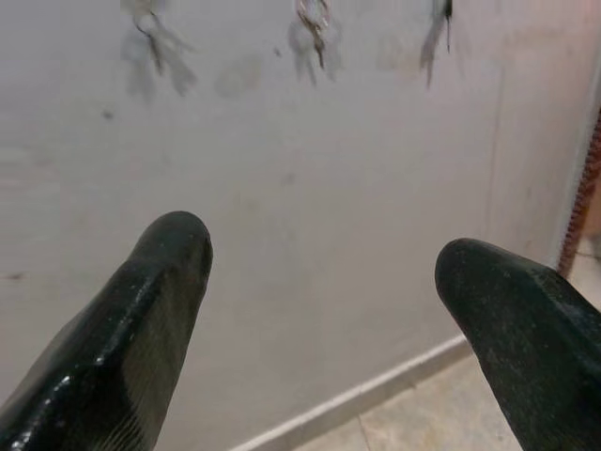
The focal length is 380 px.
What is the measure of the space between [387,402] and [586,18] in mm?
1005

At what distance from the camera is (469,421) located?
95.1 centimetres

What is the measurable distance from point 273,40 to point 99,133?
0.269 meters

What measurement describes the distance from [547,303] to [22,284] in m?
0.640

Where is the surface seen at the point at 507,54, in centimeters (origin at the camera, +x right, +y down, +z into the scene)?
(39.7, -32.9, 73.7)

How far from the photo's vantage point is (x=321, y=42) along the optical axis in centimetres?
56.6

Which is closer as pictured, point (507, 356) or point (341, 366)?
point (507, 356)

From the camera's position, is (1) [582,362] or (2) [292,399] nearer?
(1) [582,362]

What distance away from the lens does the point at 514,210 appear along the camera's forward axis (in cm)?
94.0

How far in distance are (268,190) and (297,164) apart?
0.064m

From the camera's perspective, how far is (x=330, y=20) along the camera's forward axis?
0.559 metres

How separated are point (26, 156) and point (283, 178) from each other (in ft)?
1.151

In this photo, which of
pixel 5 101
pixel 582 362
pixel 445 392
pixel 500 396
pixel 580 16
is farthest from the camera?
pixel 445 392

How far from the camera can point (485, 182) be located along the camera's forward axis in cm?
86.2

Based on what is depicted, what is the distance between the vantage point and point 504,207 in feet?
3.020

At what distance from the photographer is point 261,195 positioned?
630 mm

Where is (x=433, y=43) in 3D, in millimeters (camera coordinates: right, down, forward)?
(222, -307, 649)

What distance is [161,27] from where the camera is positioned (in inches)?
18.71

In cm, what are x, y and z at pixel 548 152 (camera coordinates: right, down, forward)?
(58.8, -16.9, 90.8)

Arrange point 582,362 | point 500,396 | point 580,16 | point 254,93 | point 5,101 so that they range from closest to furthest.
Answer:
point 582,362 < point 500,396 < point 5,101 < point 254,93 < point 580,16

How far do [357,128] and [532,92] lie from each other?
17.71 inches

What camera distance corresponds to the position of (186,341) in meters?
0.087

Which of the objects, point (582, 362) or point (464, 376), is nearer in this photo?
point (582, 362)
